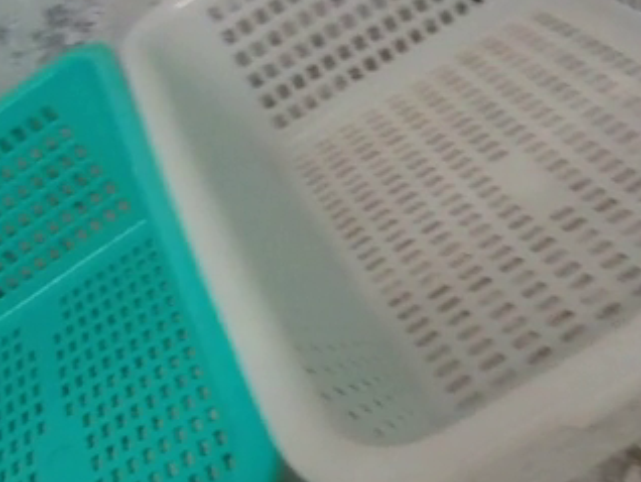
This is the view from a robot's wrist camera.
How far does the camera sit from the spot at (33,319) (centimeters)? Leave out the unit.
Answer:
47.9
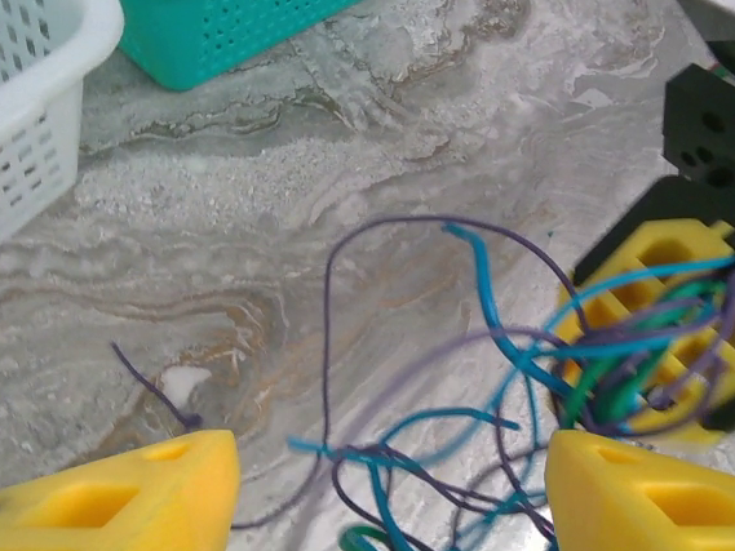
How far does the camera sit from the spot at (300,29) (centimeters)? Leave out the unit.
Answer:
34.9
